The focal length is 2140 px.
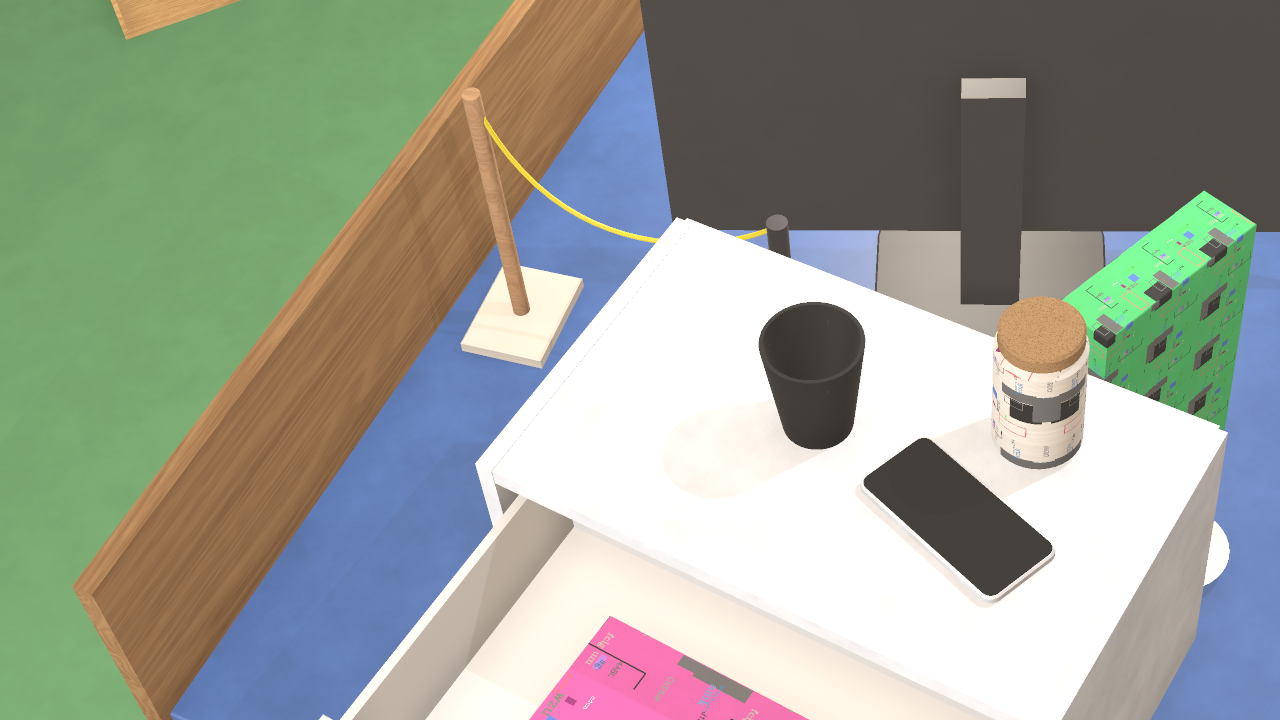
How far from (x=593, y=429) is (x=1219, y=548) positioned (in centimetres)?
57.5

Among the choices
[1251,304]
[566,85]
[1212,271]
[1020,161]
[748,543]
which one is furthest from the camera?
[566,85]

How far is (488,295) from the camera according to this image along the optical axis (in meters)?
2.117

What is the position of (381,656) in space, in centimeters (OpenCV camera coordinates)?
(-22.7, 26.0, 187.7)

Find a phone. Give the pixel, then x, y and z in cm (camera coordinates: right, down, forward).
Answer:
[958, 519], at (23.1, 11.6, 154.9)

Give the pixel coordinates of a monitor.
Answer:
[967,129]

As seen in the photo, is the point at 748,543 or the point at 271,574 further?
the point at 271,574

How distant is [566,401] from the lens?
1.672m

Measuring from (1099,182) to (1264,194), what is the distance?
147mm

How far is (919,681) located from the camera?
1.490 m

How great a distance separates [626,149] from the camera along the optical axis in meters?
2.249

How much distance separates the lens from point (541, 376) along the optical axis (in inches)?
81.17

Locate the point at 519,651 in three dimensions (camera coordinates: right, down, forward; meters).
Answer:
(-0.095, 0.230, 1.683)

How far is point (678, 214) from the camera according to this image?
203.2 cm

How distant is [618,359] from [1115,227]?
0.554m

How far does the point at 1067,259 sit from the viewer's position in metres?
2.069

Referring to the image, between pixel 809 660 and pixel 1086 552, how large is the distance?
243 mm

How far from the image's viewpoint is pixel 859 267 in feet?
6.908

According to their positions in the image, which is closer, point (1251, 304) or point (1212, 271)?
point (1212, 271)
